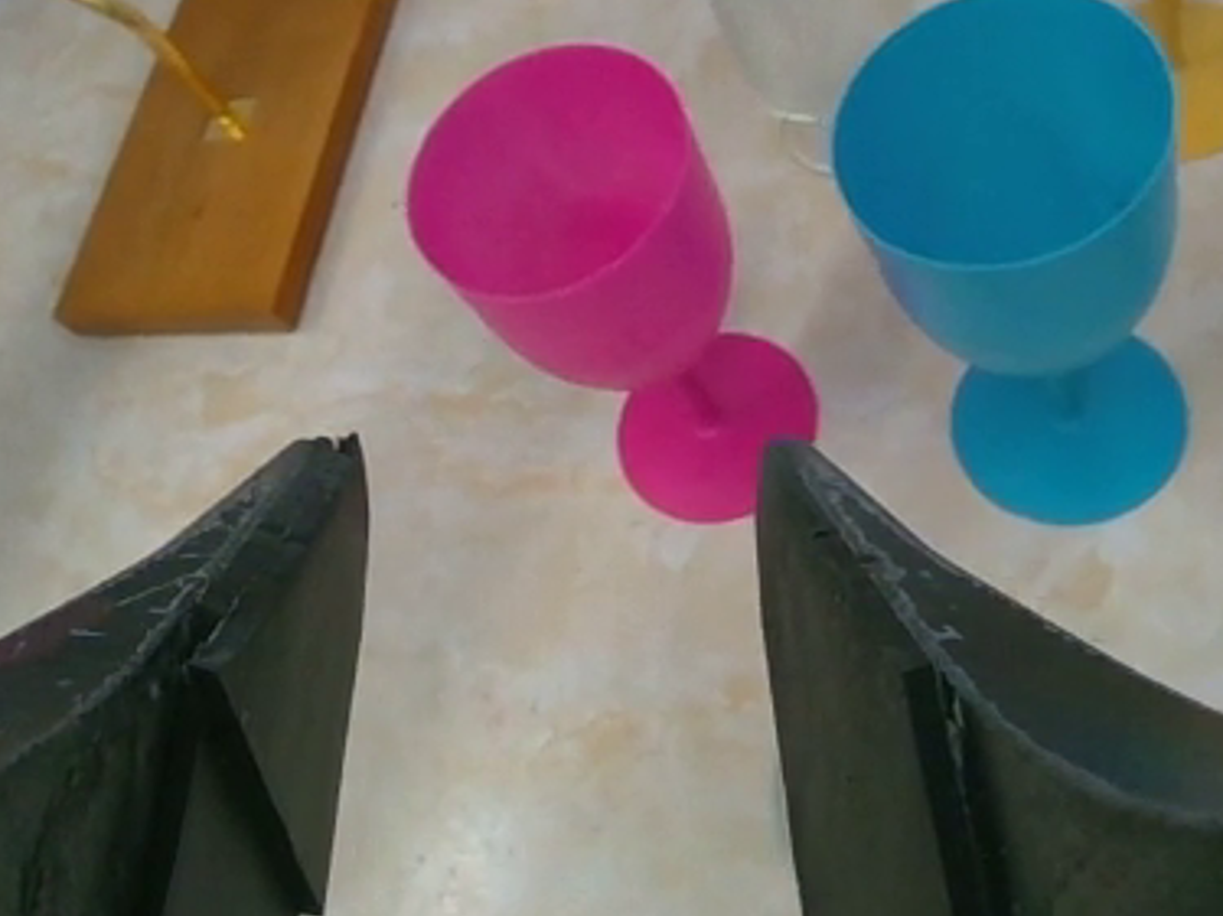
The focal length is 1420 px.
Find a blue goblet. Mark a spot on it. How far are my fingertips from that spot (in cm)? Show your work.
Where the fingertips would meet: at (550, 468), depth ≈ 14.9 cm
Blue goblet: at (1006, 115), depth ≈ 38.0 cm
Ahead = object depth − fingertip depth = 38.0 − 14.9 = 23.1 cm
Right of the fingertips ≈ 11.7 cm
Down from the fingertips ≈ -6.3 cm
Straight-line distance = √(ahead² + right² + down²) = √(23.1² + 11.7² + (-6.3)²) = 26.6 cm
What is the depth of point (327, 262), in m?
0.620
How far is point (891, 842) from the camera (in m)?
0.084
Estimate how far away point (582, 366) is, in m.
0.394
